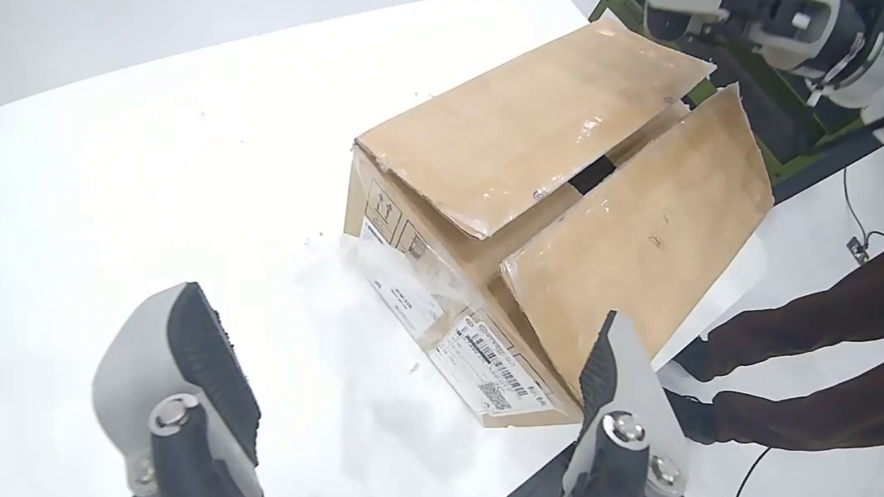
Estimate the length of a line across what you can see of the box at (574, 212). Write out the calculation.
Actual size ≈ 23.8 cm
Opposite edges: (469, 81), (671, 333)
Size in the image = √((671 − 469)² + (333 − 81)²) = 323 px
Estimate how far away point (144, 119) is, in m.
0.405
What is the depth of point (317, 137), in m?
0.448
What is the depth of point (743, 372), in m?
1.254
